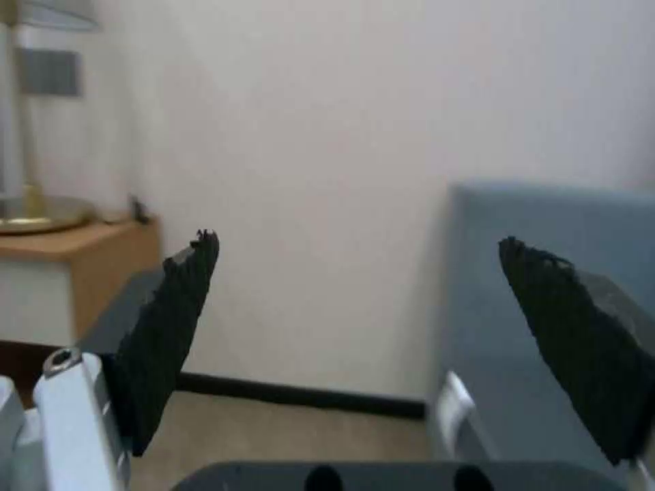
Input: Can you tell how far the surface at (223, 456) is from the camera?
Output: 879 millimeters
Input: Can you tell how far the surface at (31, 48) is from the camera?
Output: 924 millimeters
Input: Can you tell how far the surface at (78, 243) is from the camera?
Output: 709 millimeters
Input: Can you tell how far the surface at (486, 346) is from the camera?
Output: 781 millimeters
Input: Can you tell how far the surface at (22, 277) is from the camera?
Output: 670 millimeters
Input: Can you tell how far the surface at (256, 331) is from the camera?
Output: 1026 millimeters
